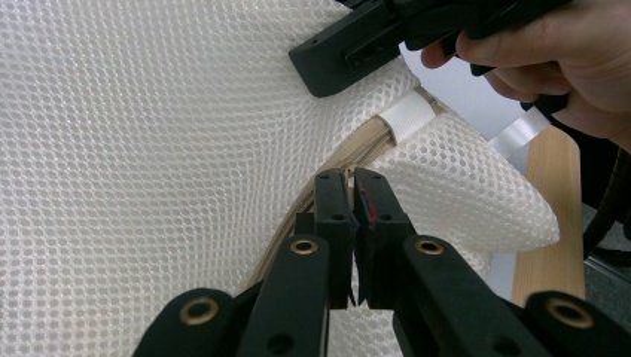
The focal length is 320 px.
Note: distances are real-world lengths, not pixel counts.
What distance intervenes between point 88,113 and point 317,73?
0.114 m

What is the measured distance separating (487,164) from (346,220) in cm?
9.0

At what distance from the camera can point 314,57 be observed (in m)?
0.128

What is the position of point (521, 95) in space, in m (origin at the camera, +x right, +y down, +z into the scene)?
(0.102, -0.041, 0.158)

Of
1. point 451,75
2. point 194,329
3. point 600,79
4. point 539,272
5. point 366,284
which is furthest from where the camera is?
point 451,75

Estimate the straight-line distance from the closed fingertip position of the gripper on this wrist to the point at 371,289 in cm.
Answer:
4.1

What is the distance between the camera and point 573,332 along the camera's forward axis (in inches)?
2.00

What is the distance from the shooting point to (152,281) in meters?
0.154

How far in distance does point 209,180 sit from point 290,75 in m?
0.068

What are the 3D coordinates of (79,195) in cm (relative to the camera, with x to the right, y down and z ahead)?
(-11.3, 0.8, 15.4)

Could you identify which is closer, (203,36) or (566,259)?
(203,36)

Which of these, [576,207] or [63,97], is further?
[576,207]

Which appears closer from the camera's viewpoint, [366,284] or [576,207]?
[366,284]

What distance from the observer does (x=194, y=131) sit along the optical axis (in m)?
0.161

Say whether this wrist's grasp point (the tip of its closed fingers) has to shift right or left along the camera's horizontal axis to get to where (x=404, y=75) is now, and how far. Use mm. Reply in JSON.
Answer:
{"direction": "right", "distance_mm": 29}

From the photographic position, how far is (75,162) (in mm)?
156

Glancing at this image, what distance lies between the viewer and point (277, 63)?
0.147 m

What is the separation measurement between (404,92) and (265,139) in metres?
0.068

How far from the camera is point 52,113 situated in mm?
152

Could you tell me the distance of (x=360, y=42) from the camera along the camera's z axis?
0.408ft

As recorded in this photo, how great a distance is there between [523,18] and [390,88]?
0.051 m

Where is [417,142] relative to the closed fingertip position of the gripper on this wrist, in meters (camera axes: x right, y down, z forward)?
(0.032, -0.022, 0.018)

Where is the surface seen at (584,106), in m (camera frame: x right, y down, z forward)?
(0.120, -0.033, 0.144)

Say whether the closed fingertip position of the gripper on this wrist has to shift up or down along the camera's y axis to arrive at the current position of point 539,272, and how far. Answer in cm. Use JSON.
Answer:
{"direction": "down", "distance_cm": 5.7}

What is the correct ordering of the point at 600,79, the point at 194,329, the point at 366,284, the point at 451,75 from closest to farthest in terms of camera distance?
the point at 194,329 → the point at 366,284 → the point at 600,79 → the point at 451,75

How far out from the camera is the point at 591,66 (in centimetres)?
11.6

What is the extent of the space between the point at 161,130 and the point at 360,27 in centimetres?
10.7
